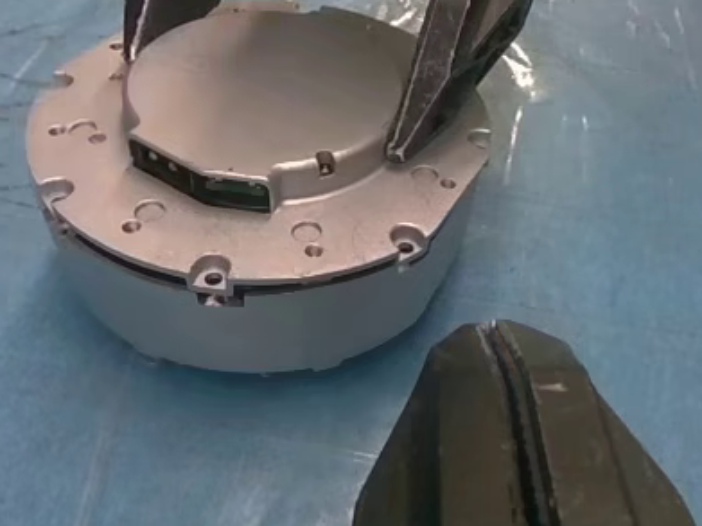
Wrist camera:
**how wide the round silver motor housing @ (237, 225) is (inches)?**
Approximately 3.2 inches.

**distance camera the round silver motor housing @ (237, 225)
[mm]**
It's about 126 millimeters away.

